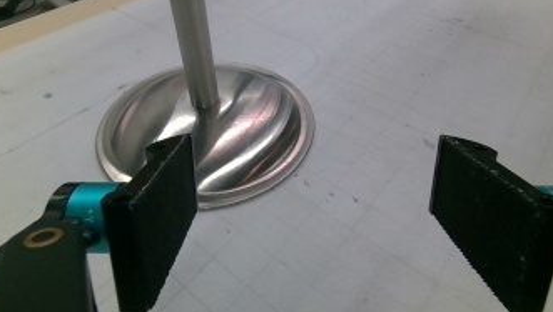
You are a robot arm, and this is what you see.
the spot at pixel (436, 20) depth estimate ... 37.6cm.
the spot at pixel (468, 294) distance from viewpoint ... 17.7cm.
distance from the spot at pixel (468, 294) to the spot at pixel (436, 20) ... 30.1cm.
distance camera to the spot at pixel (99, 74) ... 29.7cm.
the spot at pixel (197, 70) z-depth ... 21.9cm.
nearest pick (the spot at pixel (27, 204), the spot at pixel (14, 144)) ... The spot at pixel (27, 204).
